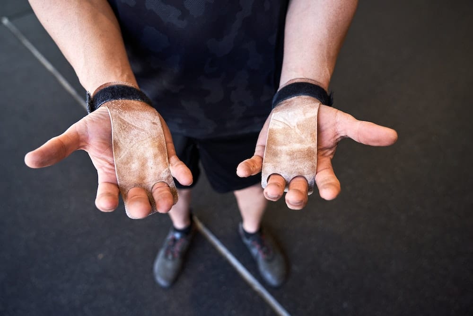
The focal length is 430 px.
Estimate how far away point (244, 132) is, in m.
0.97
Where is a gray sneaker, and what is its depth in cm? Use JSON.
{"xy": [266, 257], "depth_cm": 133.7}
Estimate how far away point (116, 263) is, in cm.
136.2
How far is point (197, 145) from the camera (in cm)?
101.2
